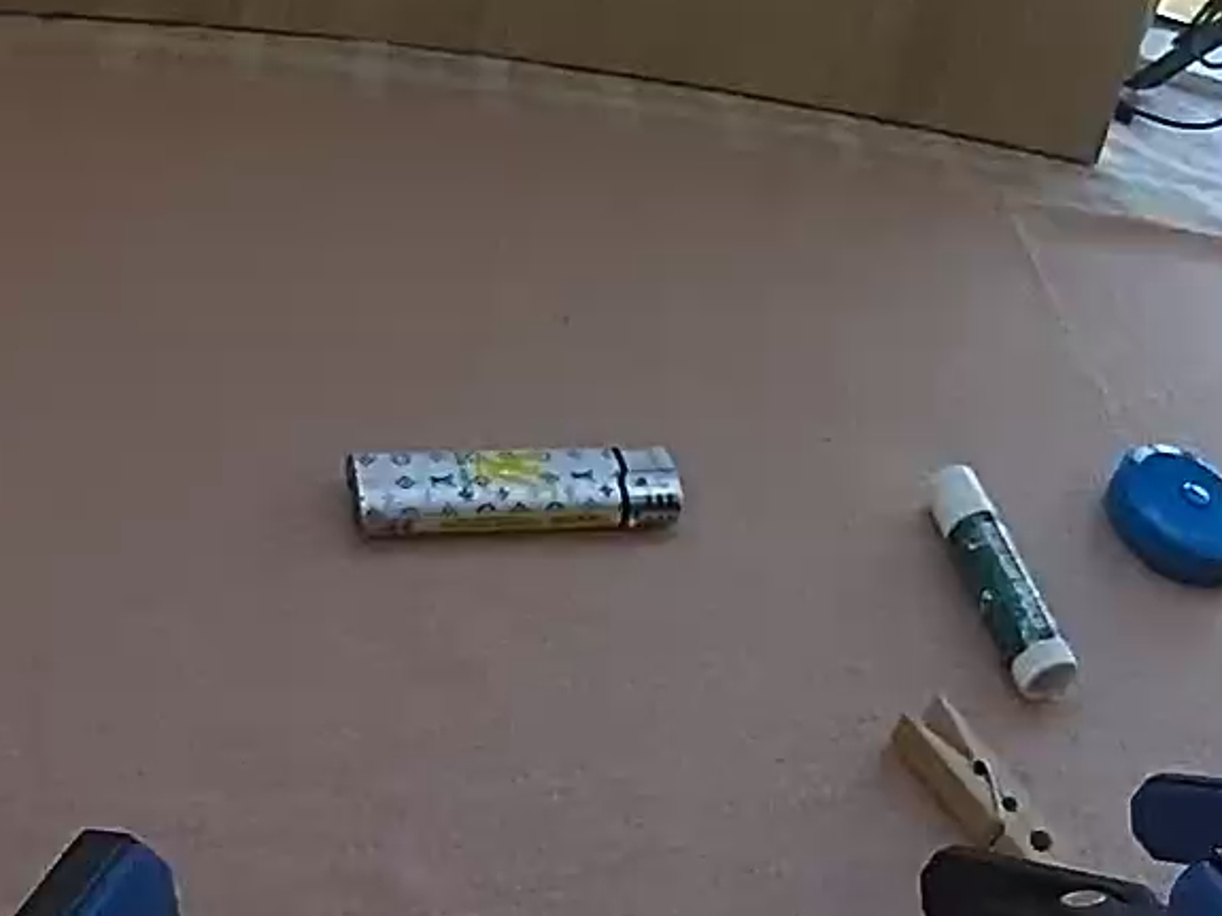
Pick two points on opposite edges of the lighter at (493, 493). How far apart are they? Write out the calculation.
True size ≈ 8.3 cm
Edges: (347, 497), (683, 488)
Size in the image = sqrt((683 - 347)^2 + (497 - 488)^2) = 336 px
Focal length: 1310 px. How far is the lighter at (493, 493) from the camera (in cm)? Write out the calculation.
Depth = focal length * true size / size in the image = 1310 * 8.3 / 336 = 32.4 cm
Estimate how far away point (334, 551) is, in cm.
29.8
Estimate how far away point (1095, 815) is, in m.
0.294
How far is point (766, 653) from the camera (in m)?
0.308
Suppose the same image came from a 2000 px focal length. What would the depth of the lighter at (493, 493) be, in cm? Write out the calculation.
Depth = focal length * true size / size in the image = 2000 * 8.3 / 336 = 49.4 cm
